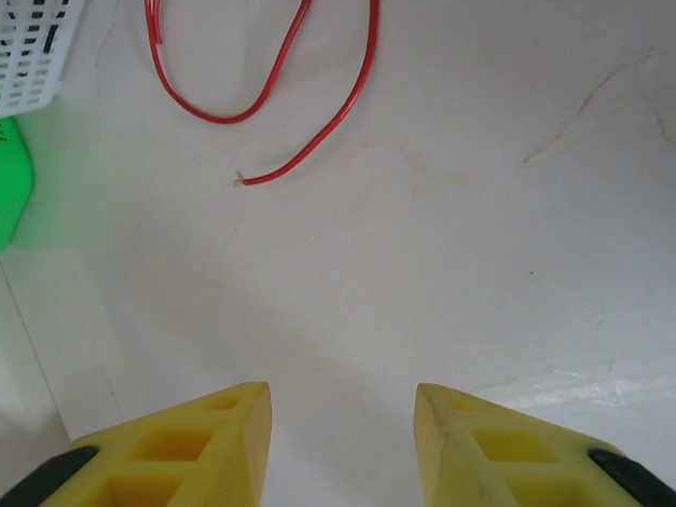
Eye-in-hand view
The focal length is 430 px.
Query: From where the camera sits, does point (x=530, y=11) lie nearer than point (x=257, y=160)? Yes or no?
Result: yes
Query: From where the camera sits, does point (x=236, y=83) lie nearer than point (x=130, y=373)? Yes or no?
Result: yes
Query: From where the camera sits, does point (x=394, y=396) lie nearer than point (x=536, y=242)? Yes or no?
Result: no
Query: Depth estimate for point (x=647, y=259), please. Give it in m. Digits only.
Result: 0.122
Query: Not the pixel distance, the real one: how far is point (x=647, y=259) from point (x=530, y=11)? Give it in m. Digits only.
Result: 0.081
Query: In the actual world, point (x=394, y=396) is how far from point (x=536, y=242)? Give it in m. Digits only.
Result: 0.095
